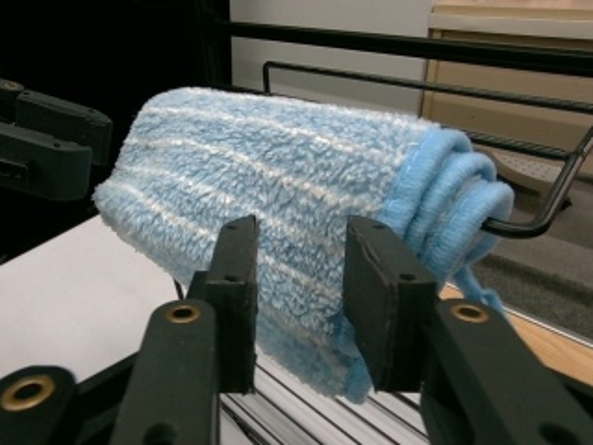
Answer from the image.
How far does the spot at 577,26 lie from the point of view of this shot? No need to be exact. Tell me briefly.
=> It's about 40 inches away.
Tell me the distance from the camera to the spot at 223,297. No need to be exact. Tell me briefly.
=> It's 3 inches away.
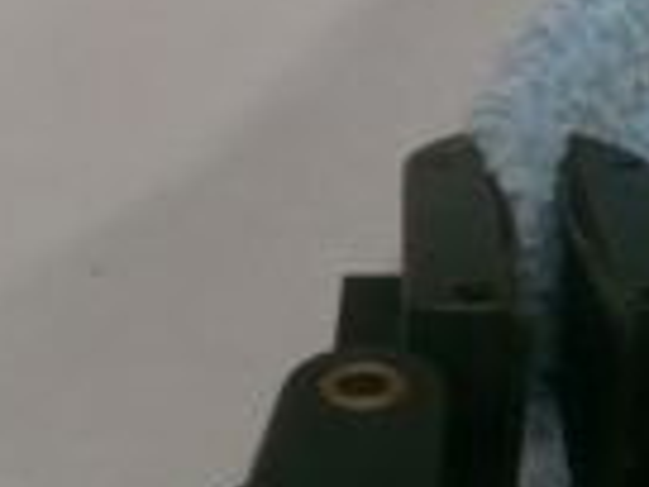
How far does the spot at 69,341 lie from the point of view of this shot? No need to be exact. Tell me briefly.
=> It's about 5 inches away.
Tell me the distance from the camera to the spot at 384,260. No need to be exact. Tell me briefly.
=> It's 5 inches away.
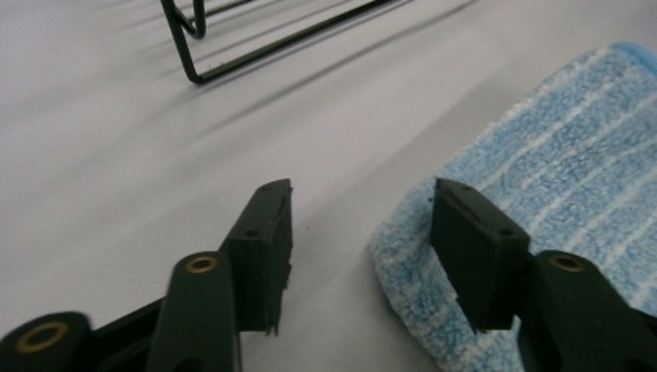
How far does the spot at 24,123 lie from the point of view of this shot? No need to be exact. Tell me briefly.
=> It's about 5 inches away.
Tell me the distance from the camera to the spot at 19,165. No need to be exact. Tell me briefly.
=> It's 5 inches away.
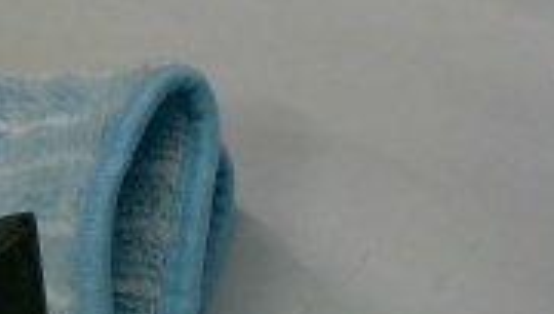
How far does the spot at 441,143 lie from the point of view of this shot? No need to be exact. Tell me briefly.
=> It's about 7 inches away.
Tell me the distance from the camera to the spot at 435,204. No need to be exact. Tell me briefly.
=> It's 6 inches away.
